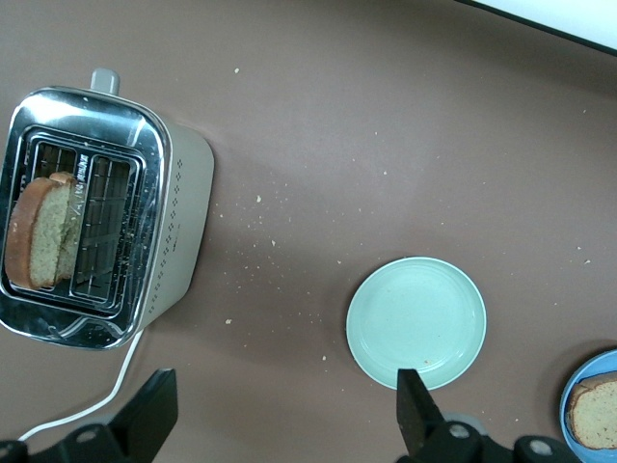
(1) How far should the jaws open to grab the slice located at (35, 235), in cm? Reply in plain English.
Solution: The breadth of the slice located at (35, 235) is about 4.6 centimeters.
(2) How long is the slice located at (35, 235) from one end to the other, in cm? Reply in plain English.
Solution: Based on the photo, the length of the slice located at (35, 235) is estimated at 9.6 centimeters.
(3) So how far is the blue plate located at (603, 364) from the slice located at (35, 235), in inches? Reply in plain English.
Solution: Going straight from the blue plate located at (603, 364) to the slice located at (35, 235) covers 28.8 inches.
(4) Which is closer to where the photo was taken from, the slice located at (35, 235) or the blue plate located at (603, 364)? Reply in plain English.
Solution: Out of the slice located at (35, 235) and the blue plate located at (603, 364), closest to the camera is the slice.
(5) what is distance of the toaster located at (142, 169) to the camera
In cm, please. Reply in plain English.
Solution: The toaster located at (142, 169) appears at a camera distance of 34.7 centimeters.
